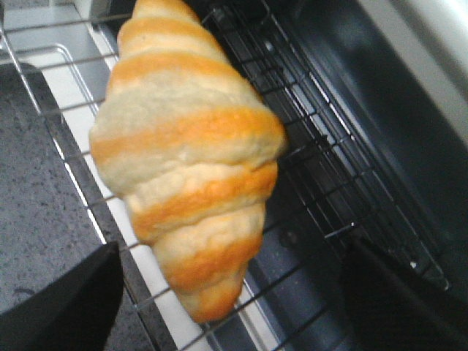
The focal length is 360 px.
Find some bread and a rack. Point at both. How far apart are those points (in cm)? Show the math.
Bread: at (187, 161), depth ~ 12.5 cm
Rack: at (322, 168), depth ~ 27.2 cm
Difference across the image ~ 8.2 cm
Depth difference = 27.2 - 12.5 = 14.7 cm
Distance = sqrt(difference across the image**2 + depth difference**2) = sqrt(8.2**2 + 14.7**2) = 16.8 cm
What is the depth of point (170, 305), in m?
0.182
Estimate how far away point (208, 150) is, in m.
0.126
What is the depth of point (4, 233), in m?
0.194
